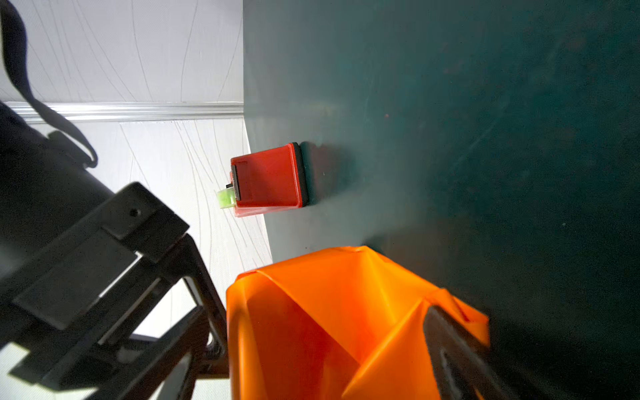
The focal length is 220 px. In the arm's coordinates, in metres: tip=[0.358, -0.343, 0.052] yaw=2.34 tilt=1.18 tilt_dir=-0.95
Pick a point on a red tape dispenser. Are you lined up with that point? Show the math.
Red tape dispenser: at (268, 176)
Going straight down, the gripper lands at: (394, 292)
Gap right in the image ≈ -0.136 m
Gap up in the image ≈ 0.026 m
Image right, in the arm's axes = (cos(yaw), sin(yaw)) = (cos(2.34), sin(2.34)) = (-0.696, 0.718)
Image up, in the arm's axes = (-sin(yaw), cos(yaw)) = (-0.718, -0.696)
Move = gap right * image right + gap up * image up = -0.136 * (-0.696, 0.718) + 0.026 * (-0.718, -0.696) = (0.076, -0.116) m
New position = tip + move = (0.358, -0.343) + (0.076, -0.116) = (0.434, -0.459) m
Distance to move = sqrt(0.076^2 + (-0.116)^2) = 0.139 m
Lined up (within 0.02 m)? 0.139 >= 0.02, so no
